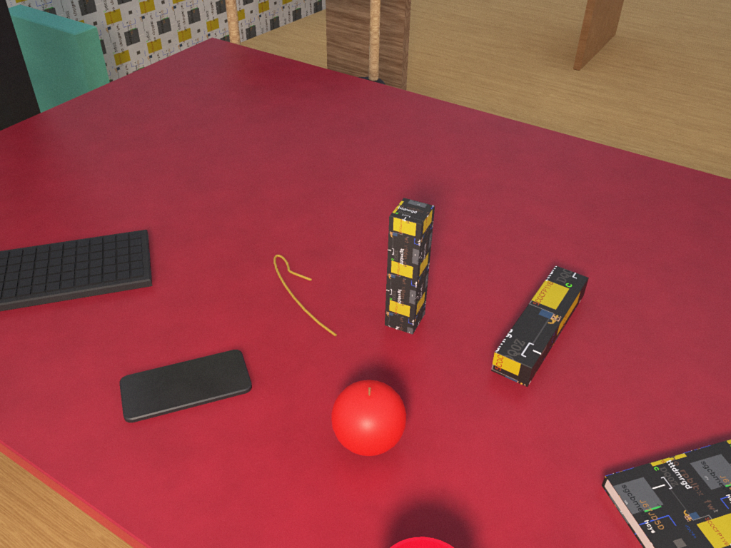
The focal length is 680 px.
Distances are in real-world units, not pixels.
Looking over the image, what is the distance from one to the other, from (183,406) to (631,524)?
511mm

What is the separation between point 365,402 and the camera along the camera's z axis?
2.394 feet

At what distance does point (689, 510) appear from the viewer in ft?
2.291

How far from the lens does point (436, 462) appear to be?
76.1cm

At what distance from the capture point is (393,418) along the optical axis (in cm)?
72.9

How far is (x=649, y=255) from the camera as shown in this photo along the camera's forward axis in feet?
3.484

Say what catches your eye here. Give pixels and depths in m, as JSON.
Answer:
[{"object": "phone", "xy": [183, 385], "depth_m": 0.833}]

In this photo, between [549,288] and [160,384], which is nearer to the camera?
[160,384]

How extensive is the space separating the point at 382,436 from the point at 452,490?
3.83 inches

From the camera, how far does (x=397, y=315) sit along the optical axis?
90.9 centimetres

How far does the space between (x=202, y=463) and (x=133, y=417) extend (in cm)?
10.6

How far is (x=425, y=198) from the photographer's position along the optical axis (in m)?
1.180

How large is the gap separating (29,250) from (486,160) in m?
0.794

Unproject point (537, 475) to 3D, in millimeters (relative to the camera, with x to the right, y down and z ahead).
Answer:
(188, 221, 750)

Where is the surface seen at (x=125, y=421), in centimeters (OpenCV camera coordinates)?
(-28.0, 17.2, 79.8)

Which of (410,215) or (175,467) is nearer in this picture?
(175,467)

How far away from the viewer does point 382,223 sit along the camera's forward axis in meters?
1.118

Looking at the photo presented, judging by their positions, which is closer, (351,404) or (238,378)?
(351,404)
